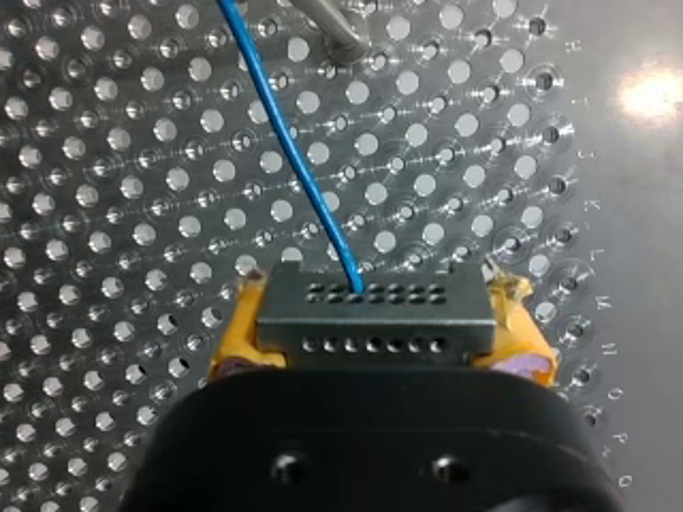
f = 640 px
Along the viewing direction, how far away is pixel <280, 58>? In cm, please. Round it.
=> Pixel <280, 58> sits about 29 centimeters away.
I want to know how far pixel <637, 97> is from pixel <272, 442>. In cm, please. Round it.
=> Roughly 25 centimeters in a straight line.
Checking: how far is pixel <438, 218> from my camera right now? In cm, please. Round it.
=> I'd say 29 centimeters.
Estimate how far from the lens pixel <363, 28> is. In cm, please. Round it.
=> The depth is 27 centimeters.
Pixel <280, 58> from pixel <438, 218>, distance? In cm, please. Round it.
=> About 10 centimeters, straight-line.
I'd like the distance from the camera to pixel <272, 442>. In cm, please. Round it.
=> Close to 8 centimeters.
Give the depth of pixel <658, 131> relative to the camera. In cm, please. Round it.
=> 27 centimeters from the camera.
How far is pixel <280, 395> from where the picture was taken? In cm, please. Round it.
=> Close to 9 centimeters.
